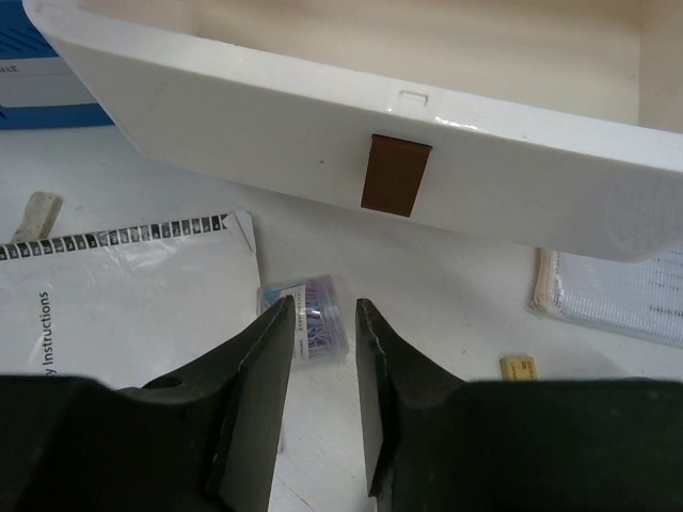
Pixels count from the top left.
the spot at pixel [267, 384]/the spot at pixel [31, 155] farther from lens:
spot at pixel [31, 155]
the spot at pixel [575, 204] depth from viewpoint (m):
0.145
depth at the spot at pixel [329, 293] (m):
0.284
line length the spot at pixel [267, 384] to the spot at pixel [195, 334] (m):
0.235
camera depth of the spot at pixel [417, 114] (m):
0.125
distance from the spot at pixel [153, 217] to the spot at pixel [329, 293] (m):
0.179
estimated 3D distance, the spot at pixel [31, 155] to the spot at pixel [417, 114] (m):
0.395
